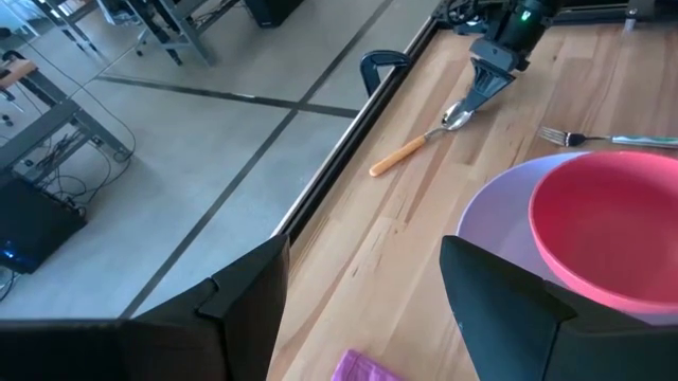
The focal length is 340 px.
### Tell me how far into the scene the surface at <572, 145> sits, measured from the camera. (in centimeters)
43.1 cm

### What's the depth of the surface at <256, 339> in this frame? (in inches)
2.9 in

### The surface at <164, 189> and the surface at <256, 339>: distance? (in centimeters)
248.1 cm

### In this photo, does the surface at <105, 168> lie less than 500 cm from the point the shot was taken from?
yep

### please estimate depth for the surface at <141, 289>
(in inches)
70.3 in

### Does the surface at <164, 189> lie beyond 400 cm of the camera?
nope

